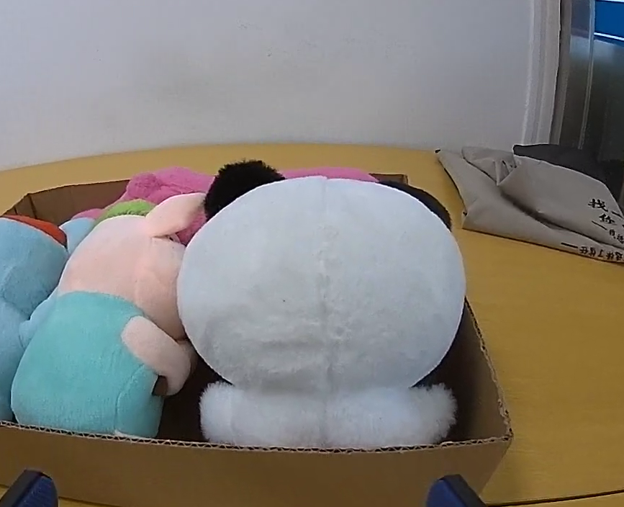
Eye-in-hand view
### Given the spot at pixel (597, 447) and the spot at pixel (121, 312), return the one farther from the camera.
spot at pixel (597, 447)

### Give me the depth of the spot at pixel (525, 195). [centimetres]
58.0

### What distance is there between the spot at pixel (597, 447) and the spot at pixel (319, 278) (centimetres)?
27.3

### distance camera the spot at pixel (319, 278)
[centimetres]
19.2

